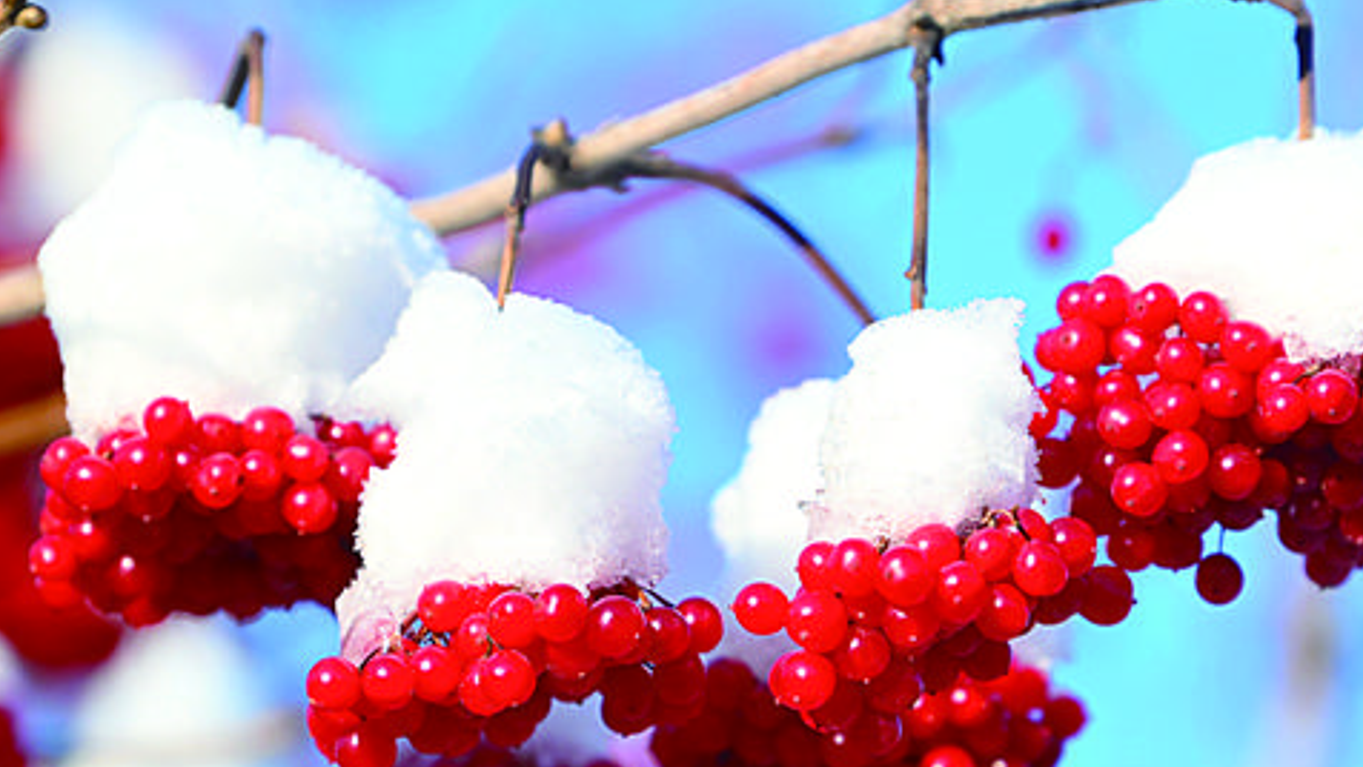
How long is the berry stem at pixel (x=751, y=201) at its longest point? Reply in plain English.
Measured end to end, the berry stem at pixel (x=751, y=201) is approximately 4.9 cm.

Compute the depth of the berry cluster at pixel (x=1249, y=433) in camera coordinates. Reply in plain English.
The camera is separated from the berry cluster at pixel (x=1249, y=433) by 41.5 cm.

